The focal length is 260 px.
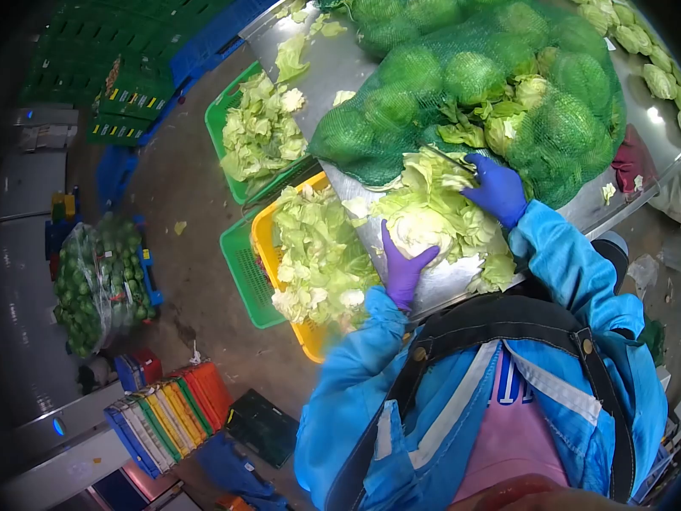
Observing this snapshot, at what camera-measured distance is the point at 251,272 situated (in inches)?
53.73

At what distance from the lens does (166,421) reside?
123.3 cm

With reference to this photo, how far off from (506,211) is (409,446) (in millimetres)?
318

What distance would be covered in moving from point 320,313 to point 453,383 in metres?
0.74

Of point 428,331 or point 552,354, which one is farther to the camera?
point 428,331

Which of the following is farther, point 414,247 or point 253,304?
point 253,304

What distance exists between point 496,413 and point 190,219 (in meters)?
1.99

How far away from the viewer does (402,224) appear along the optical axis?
1.452 feet

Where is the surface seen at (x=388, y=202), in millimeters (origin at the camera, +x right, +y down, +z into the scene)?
(100, -110, 535)

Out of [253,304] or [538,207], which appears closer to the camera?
[538,207]

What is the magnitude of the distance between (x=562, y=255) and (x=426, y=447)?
0.30 m

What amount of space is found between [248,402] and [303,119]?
1753 mm

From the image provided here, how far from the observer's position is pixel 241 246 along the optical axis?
132.2 cm

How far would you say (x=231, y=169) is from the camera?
0.90 metres

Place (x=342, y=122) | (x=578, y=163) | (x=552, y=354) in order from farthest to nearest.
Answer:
(x=342, y=122)
(x=578, y=163)
(x=552, y=354)

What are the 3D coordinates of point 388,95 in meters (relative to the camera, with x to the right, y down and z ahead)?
(0.088, -0.293, 0.412)

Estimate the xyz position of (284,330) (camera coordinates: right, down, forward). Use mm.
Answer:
(-348, 463, 1552)

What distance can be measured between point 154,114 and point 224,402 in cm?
236.0

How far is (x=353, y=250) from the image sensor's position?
2.299ft

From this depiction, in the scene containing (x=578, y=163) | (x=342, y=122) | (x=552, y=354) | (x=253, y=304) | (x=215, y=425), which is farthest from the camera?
(x=215, y=425)

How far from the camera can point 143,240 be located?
1.89 meters

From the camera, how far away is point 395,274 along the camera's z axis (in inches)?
16.94

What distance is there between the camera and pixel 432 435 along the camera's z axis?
0.15 m
